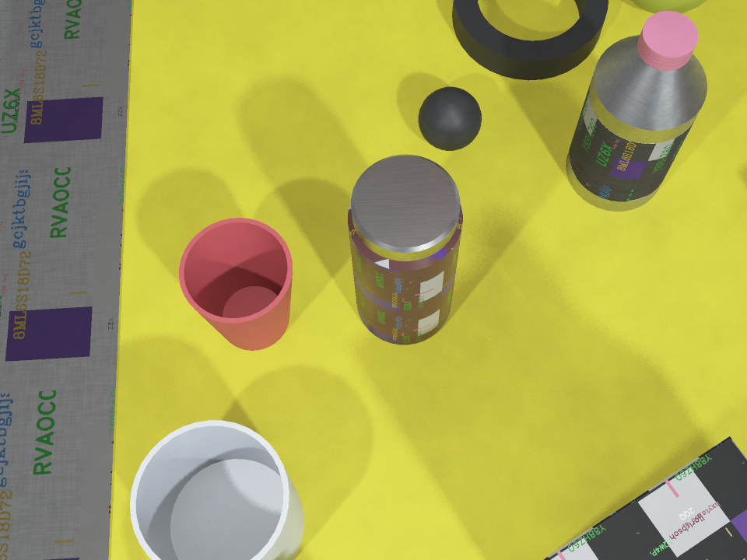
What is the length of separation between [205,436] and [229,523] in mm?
74

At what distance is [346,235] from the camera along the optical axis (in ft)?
2.215

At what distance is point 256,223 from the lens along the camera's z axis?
1.937 feet

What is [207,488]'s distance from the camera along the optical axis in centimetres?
61.0

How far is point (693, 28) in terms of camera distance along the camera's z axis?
54.8cm

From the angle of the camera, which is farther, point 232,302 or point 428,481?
point 232,302

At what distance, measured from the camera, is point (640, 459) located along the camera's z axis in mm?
615

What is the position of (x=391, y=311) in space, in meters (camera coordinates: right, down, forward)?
(0.010, 0.018, 0.585)

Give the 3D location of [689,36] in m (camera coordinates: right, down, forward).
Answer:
(0.171, -0.132, 0.546)

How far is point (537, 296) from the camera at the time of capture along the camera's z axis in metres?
0.656

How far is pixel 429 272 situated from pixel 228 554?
211mm

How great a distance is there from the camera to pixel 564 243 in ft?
2.195

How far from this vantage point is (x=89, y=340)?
4.240ft

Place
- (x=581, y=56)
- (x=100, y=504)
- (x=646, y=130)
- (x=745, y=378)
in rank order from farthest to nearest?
1. (x=100, y=504)
2. (x=581, y=56)
3. (x=745, y=378)
4. (x=646, y=130)

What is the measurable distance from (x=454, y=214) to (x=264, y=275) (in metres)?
0.173

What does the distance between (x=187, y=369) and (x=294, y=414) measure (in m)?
0.075

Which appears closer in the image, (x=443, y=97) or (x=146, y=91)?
(x=443, y=97)
